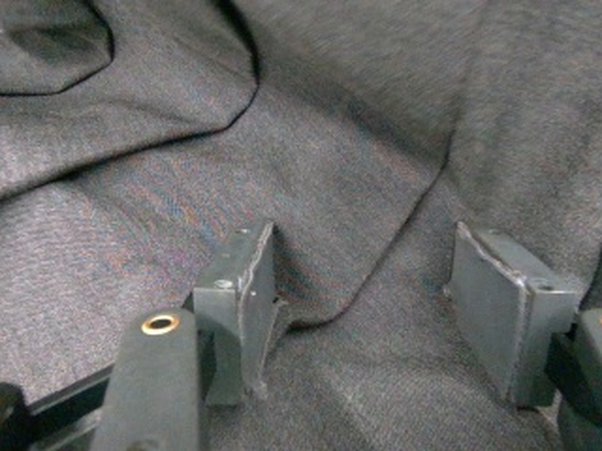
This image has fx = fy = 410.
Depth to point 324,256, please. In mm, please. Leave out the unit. 105
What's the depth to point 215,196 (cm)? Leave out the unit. 12.4
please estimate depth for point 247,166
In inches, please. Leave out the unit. 5.1
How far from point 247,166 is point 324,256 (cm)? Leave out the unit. 4.2
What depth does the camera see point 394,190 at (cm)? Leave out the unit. 10.9
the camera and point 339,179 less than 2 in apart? no
